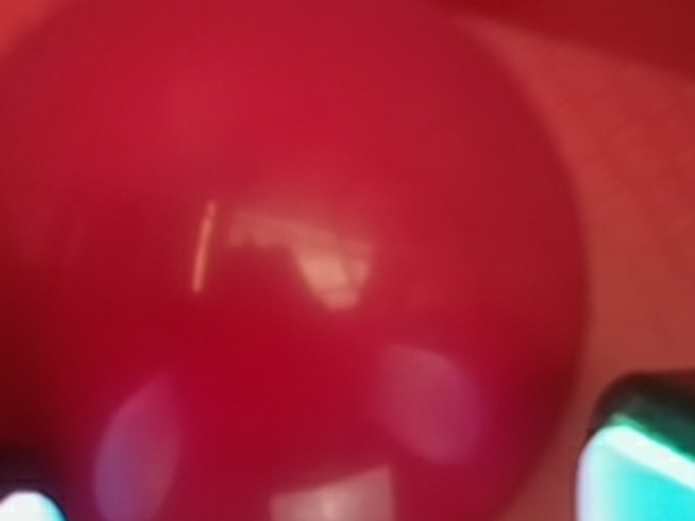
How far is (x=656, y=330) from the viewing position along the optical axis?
0.109m

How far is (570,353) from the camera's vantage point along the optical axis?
0.107 m

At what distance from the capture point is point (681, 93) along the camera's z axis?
0.367 ft

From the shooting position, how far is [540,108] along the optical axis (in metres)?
0.110

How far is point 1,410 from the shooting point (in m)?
0.097

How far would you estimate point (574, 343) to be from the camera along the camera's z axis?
10.7 centimetres

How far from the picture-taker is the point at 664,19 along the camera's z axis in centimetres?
10.6
